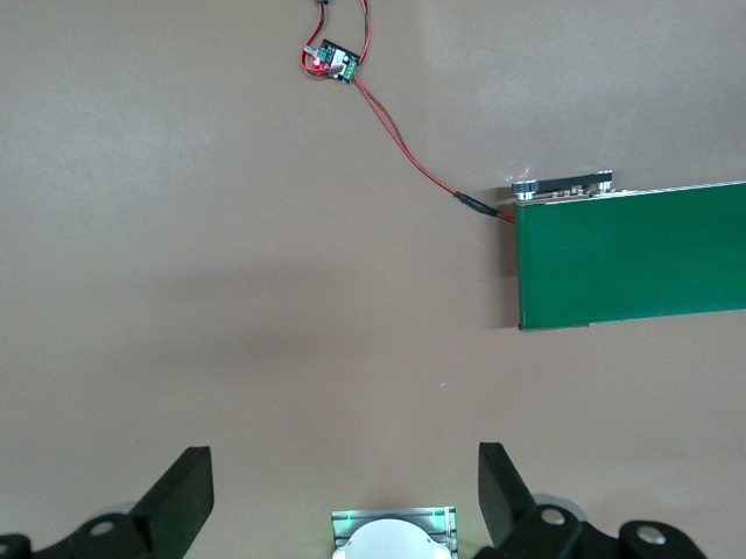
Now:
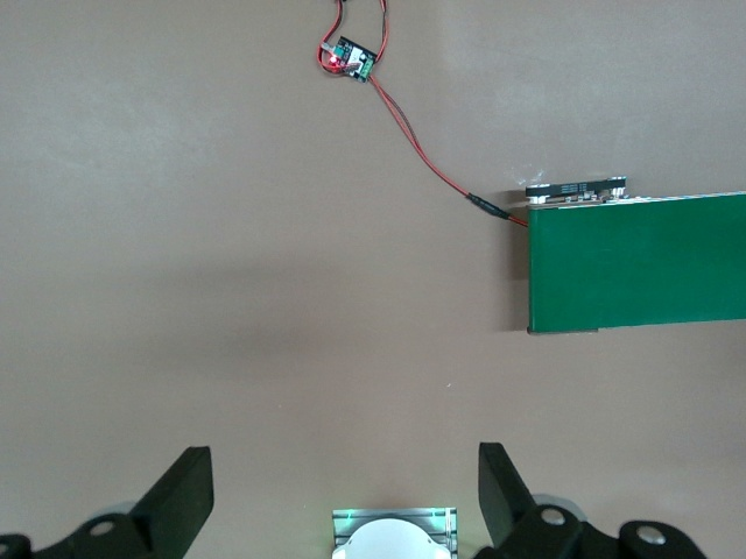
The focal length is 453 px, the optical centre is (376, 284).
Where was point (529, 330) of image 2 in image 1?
[520, 326]
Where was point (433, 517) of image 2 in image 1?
[432, 517]
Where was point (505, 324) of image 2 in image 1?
[496, 321]
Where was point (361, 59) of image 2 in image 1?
[345, 61]
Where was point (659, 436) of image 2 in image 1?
[656, 429]
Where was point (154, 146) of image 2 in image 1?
[142, 153]
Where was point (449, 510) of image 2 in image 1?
[448, 509]
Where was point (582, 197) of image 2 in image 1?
[569, 192]
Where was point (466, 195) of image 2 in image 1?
[454, 193]
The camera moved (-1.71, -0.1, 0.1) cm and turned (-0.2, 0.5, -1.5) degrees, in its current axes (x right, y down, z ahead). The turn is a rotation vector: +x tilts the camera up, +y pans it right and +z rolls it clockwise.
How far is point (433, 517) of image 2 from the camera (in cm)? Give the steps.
In image 1: (432, 517)
Lens distortion: small
Without the rotation = (432, 517) rotated by (0.2, -0.5, 1.5) degrees = (422, 516)
Shift in x = 422 − 433 = -11 px
Pixels from centre = 422 − 376 = 46 px
Depth = (focal length × move right − pixels from centre × move ahead) / shift = (453 × (-1.71) − 46 × 0.1) / (-11) = (-774.63 − 4.6) / (-11) = -779.23 / (-11) = 70.8 cm
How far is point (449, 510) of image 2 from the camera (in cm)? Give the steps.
In image 1: (448, 509)
Lens distortion: small
Without the rotation = (448, 509) rotated by (0.2, -0.5, 1.5) degrees = (438, 508)
Shift in x = 438 − 449 = -11 px
Pixels from centre = 438 − 376 = 62 px
Depth = (focal length × move right − pixels from centre × move ahead) / shift = (453 × (-1.71) − 62 × 0.1) / (-11) = (-774.63 − 6.2) / (-11) = -780.83 / (-11) = 71.0 cm
